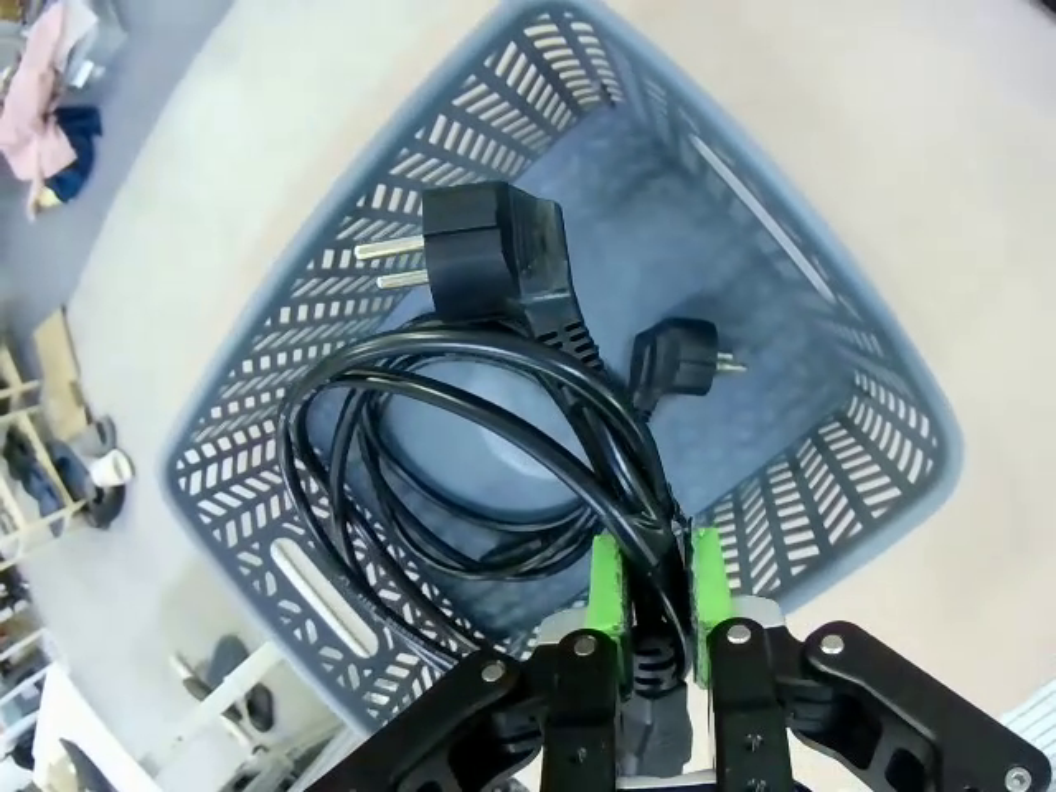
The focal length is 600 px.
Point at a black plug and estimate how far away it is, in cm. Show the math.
Location: (677, 358)
Edges: (629, 387), (719, 338)
Span in the image = √((719 - 629)² + (387 - 338)²) = 102 px
Actual span ≈ 4.9 cm
Depth = focal length × actual span / span in the image = 600 × 4.9 / 102 = 28.8 cm
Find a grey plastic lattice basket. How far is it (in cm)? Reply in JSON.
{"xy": [815, 454], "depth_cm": 26.5}
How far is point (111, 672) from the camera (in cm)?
232.3
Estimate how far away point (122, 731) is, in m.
2.543
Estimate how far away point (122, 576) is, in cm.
198.9
